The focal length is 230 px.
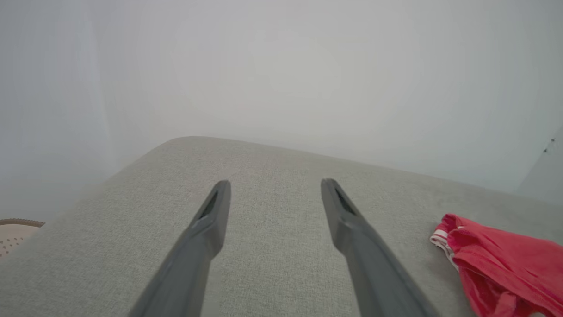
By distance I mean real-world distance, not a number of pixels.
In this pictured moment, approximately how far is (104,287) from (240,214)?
0.157 metres

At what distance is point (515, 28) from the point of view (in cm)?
51.9

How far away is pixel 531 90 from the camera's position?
58.3 centimetres

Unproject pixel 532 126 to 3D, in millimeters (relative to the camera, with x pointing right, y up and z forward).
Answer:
(721, 90, 627)

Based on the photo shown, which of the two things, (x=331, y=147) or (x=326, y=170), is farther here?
(x=331, y=147)

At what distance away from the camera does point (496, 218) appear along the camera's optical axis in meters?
0.377

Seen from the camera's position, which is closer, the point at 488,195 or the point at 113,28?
the point at 488,195

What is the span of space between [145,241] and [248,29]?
531 millimetres

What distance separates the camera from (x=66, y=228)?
263 millimetres

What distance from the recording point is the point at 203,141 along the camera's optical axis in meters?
0.526

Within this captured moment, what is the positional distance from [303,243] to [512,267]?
0.688 ft

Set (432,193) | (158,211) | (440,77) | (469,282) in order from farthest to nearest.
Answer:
(440,77)
(432,193)
(158,211)
(469,282)

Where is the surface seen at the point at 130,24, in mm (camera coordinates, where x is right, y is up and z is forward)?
(-411, 365, 591)

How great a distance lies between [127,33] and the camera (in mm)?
602

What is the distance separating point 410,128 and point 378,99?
0.133 meters

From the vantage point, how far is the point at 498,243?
0.244m

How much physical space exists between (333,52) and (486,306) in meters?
0.556

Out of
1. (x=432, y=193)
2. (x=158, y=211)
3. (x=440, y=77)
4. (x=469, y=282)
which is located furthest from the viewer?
(x=440, y=77)

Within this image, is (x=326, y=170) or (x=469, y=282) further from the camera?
(x=326, y=170)

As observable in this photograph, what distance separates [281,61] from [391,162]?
0.447 metres

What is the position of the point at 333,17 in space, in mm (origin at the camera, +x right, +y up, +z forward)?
(127, 341, 540)

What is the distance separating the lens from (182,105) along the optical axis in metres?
0.685

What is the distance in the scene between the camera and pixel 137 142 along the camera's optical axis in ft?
2.492
